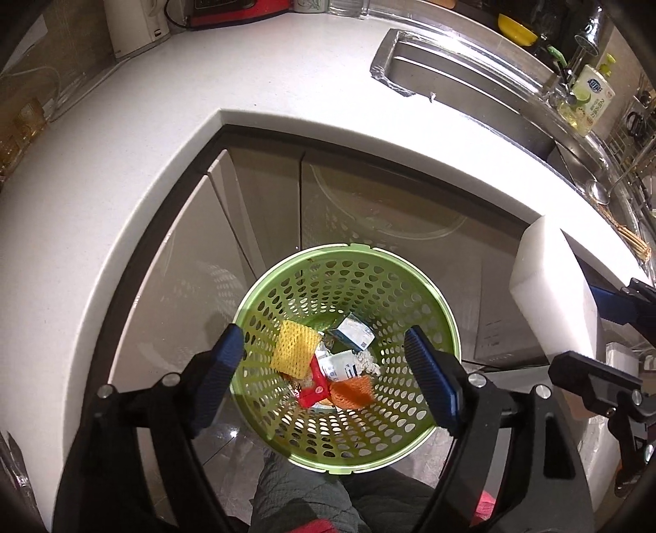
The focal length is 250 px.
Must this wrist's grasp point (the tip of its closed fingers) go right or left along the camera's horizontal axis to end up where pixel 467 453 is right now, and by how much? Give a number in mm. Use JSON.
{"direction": "right", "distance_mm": 36}

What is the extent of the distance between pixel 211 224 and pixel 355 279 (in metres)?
0.202

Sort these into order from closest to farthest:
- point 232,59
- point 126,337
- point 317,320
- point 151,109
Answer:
point 126,337, point 151,109, point 232,59, point 317,320

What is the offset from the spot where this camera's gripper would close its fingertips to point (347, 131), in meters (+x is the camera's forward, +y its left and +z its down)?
(0.037, -0.018, -0.135)

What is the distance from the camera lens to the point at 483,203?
7.33 inches

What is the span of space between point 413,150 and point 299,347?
0.355 metres

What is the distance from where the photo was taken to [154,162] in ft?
0.475

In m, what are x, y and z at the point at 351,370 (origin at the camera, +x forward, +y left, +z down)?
(0.423, -0.050, 0.183)

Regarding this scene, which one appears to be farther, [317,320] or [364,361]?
[317,320]

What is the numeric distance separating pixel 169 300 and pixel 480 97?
0.722m

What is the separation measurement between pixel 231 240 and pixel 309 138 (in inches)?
7.32

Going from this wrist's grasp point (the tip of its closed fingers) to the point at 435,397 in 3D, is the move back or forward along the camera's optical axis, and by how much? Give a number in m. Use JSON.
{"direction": "back", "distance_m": 0.057}

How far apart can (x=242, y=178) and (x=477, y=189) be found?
0.243 metres

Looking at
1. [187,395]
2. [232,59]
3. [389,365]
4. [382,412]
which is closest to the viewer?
[187,395]

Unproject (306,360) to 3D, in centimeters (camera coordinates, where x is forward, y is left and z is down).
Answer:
(41.8, 3.0, 16.2)

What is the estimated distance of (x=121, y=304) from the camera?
0.141 m

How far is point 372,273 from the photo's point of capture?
32.2 centimetres

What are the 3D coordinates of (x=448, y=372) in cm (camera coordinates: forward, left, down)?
(7.6, -4.4, 3.7)

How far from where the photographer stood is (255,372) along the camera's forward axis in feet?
1.008

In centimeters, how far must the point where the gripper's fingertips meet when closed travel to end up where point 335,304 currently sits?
32.1

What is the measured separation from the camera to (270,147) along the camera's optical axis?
213mm

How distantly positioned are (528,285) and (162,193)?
0.214 m

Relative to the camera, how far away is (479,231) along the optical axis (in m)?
0.225

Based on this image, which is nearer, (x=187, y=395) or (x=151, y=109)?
(x=187, y=395)

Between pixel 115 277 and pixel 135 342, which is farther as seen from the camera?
pixel 135 342

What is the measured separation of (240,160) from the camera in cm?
24.0

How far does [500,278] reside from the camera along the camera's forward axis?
0.928 feet
